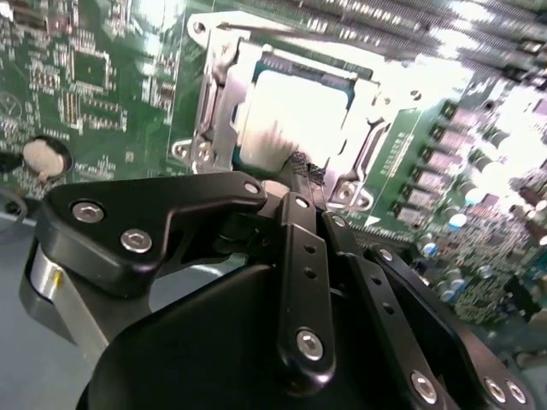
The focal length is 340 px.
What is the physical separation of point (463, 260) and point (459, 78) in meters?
0.100

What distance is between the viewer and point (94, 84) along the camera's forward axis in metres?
0.152

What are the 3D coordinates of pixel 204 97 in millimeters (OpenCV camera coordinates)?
(-29, -45, 145)

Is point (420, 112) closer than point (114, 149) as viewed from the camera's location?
Yes

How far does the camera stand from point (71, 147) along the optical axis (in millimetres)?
169

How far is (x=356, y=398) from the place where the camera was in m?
0.065

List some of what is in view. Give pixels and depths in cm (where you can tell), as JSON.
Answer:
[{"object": "cpu cover", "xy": [218, 95], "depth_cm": 14.5}, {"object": "thin wire lever", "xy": [246, 28]}]

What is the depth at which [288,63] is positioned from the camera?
13.6cm

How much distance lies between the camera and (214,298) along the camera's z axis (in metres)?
0.072

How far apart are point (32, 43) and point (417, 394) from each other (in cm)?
18.7

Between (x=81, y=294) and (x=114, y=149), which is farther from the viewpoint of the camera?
(x=114, y=149)

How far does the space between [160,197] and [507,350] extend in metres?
0.222

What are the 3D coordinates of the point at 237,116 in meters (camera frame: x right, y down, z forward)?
(-0.015, -0.038, 0.148)

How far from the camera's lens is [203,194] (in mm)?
97

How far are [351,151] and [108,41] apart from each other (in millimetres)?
115

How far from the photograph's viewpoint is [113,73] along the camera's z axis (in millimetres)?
149

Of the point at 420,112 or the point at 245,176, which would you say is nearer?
the point at 245,176

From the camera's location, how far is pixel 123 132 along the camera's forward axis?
163 millimetres
